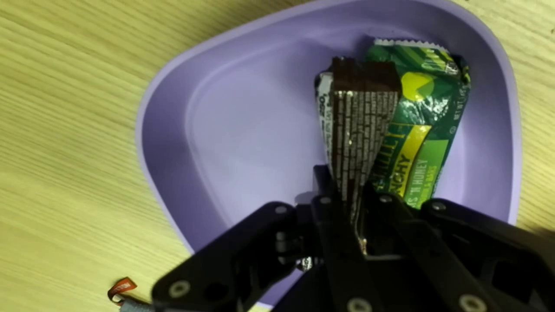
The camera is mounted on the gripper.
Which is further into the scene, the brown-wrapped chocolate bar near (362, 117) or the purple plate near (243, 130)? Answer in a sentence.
The farther one is the purple plate.
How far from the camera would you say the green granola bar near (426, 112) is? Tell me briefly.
Around 14.0cm.
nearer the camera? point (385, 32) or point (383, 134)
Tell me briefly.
Point (383, 134).
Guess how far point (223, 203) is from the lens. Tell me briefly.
Roughly 21.7cm.
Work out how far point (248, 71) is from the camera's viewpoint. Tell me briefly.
Somewhere near 17.1cm.
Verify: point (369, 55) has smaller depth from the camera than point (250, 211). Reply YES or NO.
YES
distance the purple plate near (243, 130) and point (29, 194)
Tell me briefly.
Around 17.7cm.
